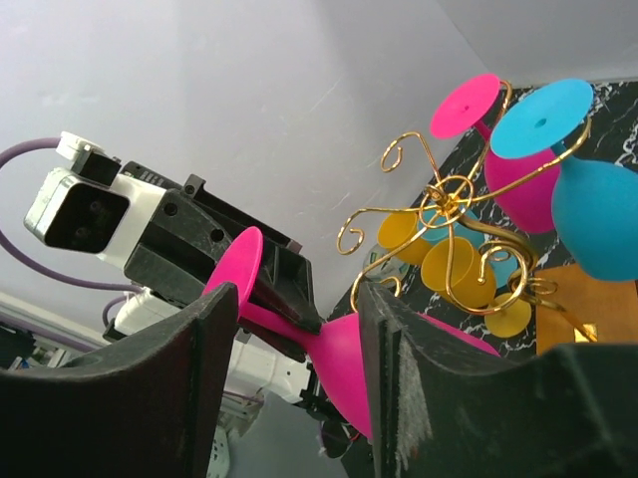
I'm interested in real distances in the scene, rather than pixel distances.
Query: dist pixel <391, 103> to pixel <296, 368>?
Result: approximately 24.1 inches
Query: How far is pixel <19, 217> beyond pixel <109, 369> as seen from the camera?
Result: approximately 25.9 inches
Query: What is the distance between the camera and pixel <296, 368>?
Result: approximately 25.2 inches
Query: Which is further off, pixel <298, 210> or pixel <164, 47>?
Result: pixel <298, 210>
